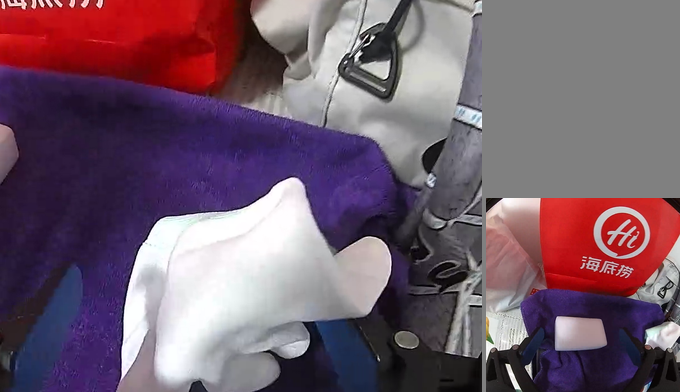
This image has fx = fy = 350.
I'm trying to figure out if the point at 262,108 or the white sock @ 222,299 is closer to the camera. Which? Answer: the white sock @ 222,299
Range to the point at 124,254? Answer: 0.173 metres
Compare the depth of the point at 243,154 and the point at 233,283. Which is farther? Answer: the point at 243,154
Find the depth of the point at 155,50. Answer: 0.195 metres
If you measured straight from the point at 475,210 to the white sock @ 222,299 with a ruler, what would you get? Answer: 0.110 metres
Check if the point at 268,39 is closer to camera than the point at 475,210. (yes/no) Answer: no
